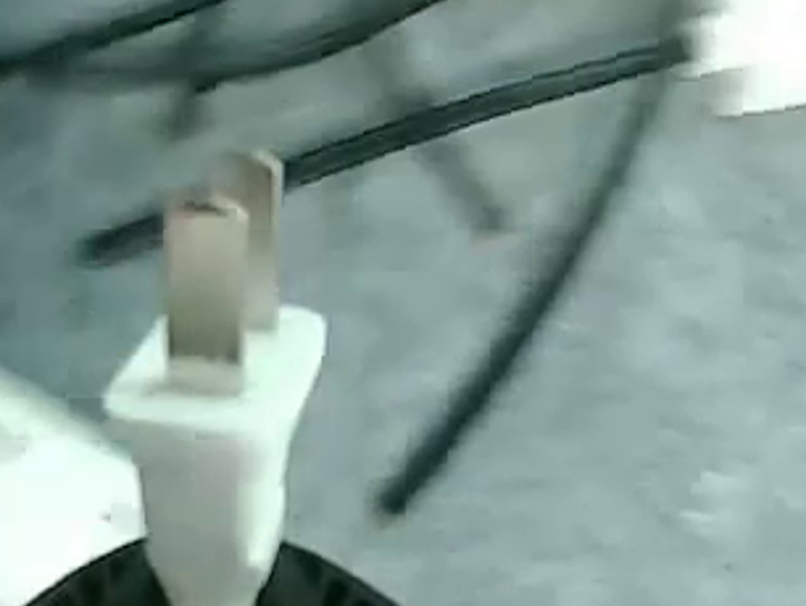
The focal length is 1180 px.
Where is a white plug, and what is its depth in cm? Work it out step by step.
Position in the image: (219, 414)
Opposite edges: (106, 419), (287, 456)
Apparent span = √((287 - 106)² + (456 - 419)²) = 185 px
True span ≈ 1.4 cm
Depth = focal length · true span / apparent span = 1180 · 1.4 / 185 = 8.9 cm
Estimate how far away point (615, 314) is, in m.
0.225
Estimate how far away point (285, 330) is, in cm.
9.2
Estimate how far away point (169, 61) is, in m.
0.211
